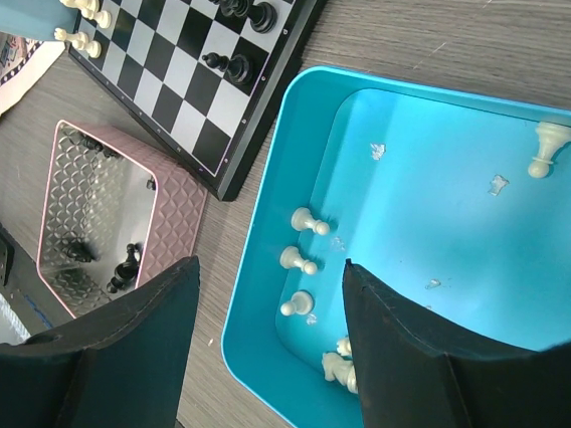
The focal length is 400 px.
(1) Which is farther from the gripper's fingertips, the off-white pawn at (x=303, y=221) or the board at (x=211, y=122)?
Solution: The board.
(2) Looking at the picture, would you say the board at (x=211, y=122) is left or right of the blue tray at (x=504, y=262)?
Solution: Left.
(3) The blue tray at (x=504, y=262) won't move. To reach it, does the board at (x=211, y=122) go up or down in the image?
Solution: Down.
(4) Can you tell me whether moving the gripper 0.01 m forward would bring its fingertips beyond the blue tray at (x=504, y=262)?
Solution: No.
